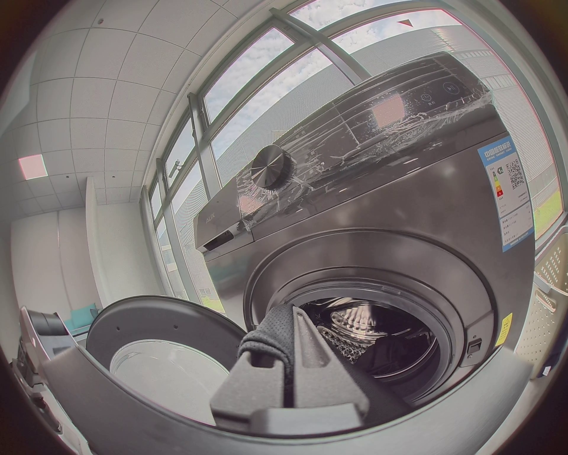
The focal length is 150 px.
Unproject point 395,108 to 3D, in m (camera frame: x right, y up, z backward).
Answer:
(0.114, 0.121, -0.110)

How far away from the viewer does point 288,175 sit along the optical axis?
18.8 centimetres

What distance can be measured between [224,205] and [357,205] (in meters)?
0.23

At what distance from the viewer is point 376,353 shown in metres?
0.28

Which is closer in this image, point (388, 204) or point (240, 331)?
point (388, 204)

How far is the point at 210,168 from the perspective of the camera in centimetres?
142.5

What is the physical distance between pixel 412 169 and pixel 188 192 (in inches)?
90.20

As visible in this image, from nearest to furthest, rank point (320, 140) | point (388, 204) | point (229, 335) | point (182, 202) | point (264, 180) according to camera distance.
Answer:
point (388, 204) → point (320, 140) → point (264, 180) → point (229, 335) → point (182, 202)

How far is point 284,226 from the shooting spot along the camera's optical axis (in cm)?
20.8

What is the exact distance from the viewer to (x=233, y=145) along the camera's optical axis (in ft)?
4.38

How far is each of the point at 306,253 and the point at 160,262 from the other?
3.67 metres

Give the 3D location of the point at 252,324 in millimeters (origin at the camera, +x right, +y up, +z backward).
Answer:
(-71, -218, -307)

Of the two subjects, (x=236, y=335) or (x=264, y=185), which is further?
(x=236, y=335)

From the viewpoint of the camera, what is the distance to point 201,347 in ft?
0.75

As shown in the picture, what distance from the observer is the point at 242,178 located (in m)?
0.25

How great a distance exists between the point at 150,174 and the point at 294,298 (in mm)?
3818

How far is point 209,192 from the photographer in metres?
1.35

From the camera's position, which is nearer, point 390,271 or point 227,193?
point 390,271

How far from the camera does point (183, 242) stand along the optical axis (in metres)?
2.10

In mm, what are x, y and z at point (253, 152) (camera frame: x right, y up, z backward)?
(-257, 630, -1205)

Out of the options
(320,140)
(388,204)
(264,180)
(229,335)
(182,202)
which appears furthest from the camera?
(182,202)

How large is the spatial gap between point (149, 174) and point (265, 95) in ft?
9.87

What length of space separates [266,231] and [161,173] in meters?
3.21
